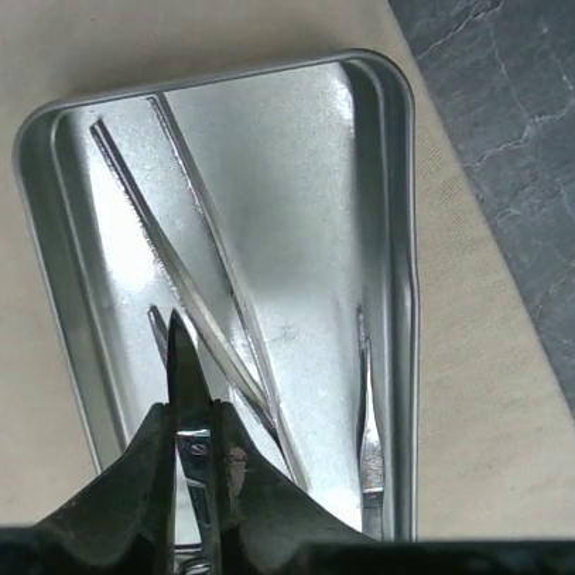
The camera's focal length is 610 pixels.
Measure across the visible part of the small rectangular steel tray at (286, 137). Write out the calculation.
True size: about 10.3 cm
Edges: (52, 304), (417, 294)
Apparent size = sqrt((417 - 52)^2 + (304 - 294)^2) = 365 px
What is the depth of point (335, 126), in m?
0.15
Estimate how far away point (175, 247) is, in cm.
17.1
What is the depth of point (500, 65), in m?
0.15
